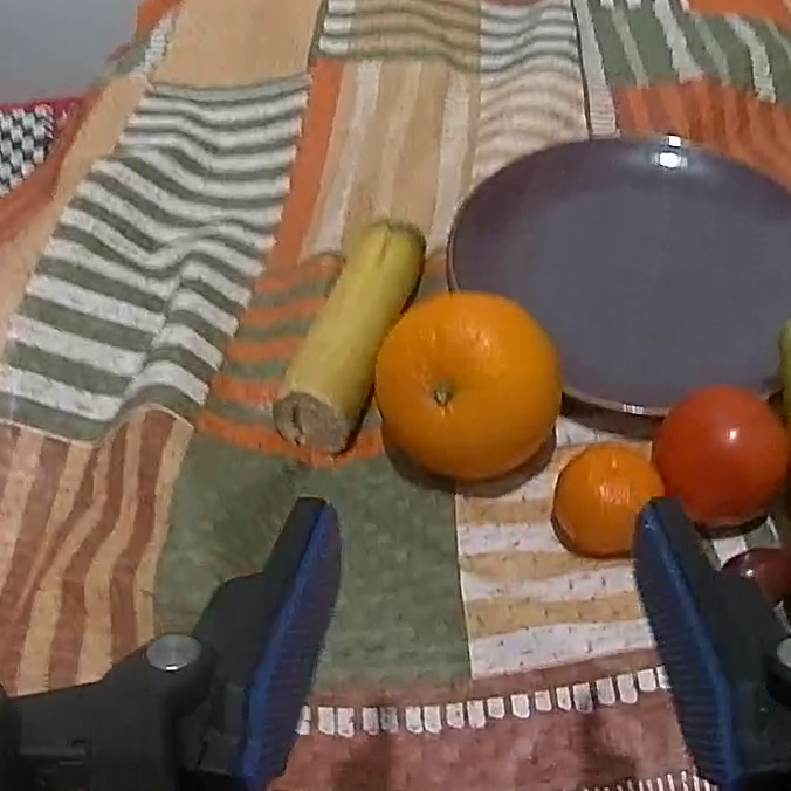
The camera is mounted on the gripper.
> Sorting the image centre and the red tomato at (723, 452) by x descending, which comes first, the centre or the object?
the object
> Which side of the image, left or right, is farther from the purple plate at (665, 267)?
left
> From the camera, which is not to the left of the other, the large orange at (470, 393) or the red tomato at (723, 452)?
the red tomato
